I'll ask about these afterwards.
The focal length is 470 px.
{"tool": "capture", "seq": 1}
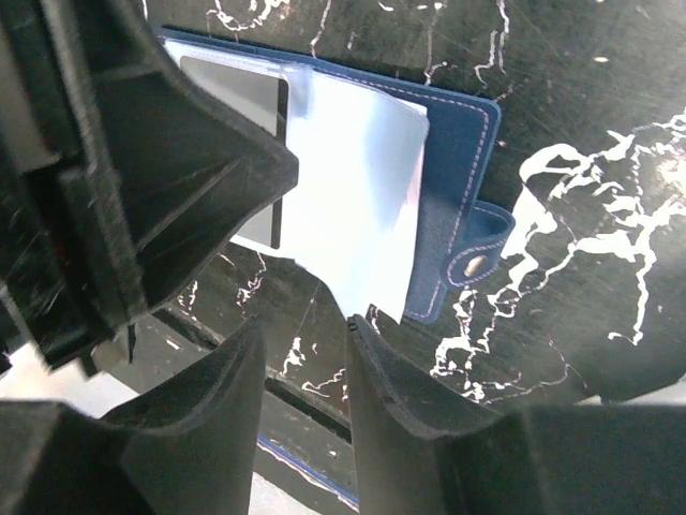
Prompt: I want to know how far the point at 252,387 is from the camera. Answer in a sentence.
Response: Relative to the camera, the point at 252,387 sits at a depth of 9.7 centimetres.

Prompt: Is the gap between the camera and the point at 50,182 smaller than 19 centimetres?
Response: yes

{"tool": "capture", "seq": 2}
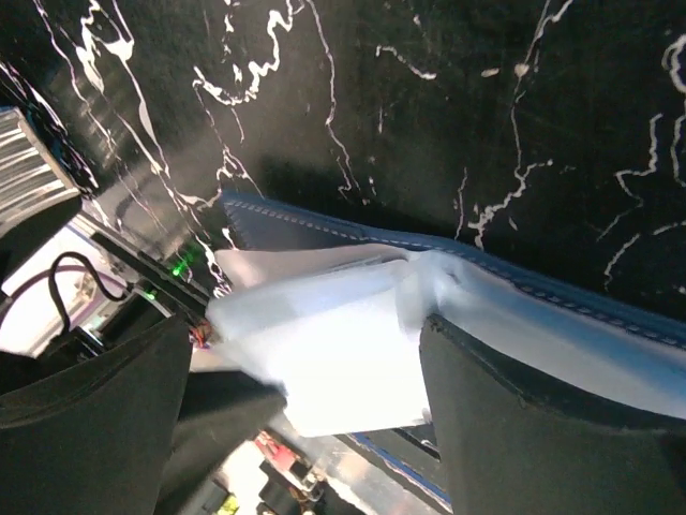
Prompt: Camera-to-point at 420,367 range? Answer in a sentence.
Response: The scene depth at the point at 420,367 is 15.2 centimetres.

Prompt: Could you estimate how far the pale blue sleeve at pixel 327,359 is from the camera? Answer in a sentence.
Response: The pale blue sleeve at pixel 327,359 appears at a camera distance of 15.3 centimetres.

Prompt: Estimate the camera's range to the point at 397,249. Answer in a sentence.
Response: As far as I can tell, the point at 397,249 is 12.7 centimetres from the camera.

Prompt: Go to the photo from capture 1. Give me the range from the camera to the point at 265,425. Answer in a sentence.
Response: The point at 265,425 appears at a camera distance of 36.6 centimetres.

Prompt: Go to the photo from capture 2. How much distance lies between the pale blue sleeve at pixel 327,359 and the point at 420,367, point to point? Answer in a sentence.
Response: In the real scene, the pale blue sleeve at pixel 327,359 and the point at 420,367 are separated by 3.0 centimetres, point to point.

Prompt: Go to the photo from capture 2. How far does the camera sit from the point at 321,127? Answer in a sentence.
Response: Seen from the camera, the point at 321,127 lies at a depth of 11.9 centimetres.

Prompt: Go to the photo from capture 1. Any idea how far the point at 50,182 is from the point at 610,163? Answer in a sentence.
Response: From the point at 50,182 to the point at 610,163 it is 16.8 centimetres.

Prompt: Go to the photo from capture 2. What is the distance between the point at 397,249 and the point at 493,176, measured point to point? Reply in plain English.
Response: Straight-line distance, the point at 397,249 to the point at 493,176: 3.6 centimetres.

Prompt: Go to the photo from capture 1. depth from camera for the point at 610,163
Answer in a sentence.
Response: The camera sees the point at 610,163 at a depth of 16.5 centimetres.

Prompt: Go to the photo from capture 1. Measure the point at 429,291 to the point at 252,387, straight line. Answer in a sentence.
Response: The straight-line distance between the point at 429,291 and the point at 252,387 is 13.6 centimetres.

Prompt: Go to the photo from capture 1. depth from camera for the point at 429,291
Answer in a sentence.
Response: As far as I can tell, the point at 429,291 is 21.9 centimetres from the camera.

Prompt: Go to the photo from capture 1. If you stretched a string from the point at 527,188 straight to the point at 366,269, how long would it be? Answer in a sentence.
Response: Between the point at 527,188 and the point at 366,269, the distance is 7.8 centimetres.

